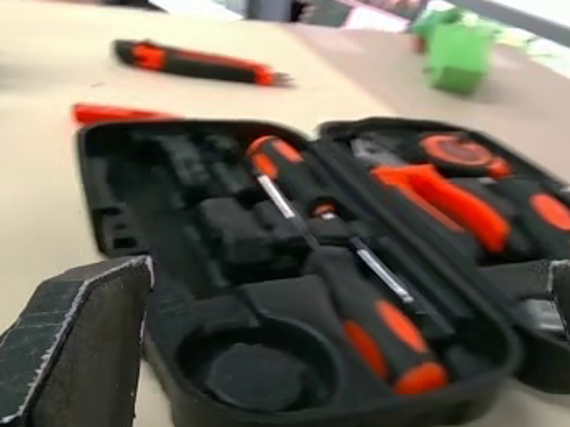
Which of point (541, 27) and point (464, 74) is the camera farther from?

point (541, 27)

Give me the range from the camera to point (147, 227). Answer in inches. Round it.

roughly 13 inches

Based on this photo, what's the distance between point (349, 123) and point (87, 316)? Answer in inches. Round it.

roughly 15 inches

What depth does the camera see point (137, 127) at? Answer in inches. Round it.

roughly 15 inches

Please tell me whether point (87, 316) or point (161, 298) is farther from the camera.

point (161, 298)

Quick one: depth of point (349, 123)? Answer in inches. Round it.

roughly 18 inches

